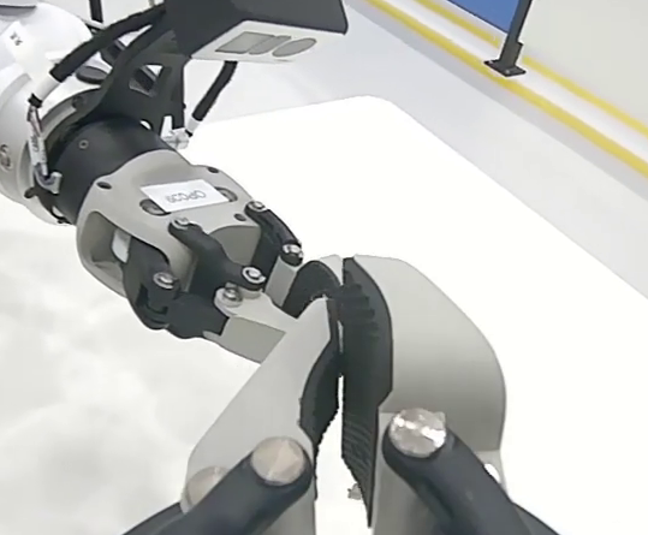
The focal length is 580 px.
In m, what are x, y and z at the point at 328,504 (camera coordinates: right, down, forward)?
(-0.002, 0.142, 0.339)

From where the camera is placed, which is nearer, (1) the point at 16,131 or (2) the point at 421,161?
(1) the point at 16,131

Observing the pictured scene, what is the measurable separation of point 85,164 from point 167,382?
17.5 centimetres

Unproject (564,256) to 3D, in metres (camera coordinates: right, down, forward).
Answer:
(0.218, -0.004, 0.539)

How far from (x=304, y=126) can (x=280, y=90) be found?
4.388 ft

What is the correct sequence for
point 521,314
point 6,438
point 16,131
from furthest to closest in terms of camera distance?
point 521,314 → point 6,438 → point 16,131

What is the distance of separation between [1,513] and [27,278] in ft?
0.559

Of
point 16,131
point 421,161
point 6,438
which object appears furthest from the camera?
point 421,161

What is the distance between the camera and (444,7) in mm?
2448

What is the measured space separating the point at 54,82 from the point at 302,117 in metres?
0.391

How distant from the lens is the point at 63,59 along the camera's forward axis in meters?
0.257

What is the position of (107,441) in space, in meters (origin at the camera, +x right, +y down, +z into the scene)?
(-0.132, 0.106, 0.346)

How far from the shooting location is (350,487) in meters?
0.348

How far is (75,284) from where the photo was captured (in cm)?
42.6

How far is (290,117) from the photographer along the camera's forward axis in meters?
0.625

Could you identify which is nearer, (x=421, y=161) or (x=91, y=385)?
(x=91, y=385)

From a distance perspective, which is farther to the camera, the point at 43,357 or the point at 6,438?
the point at 43,357

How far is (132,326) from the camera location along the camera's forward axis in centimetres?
40.8

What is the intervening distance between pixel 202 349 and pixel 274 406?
319 mm

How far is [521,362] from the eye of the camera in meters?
0.441

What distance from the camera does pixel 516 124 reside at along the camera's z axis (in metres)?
2.071

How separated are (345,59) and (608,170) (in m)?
1.034

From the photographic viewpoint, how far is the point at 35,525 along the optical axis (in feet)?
1.007
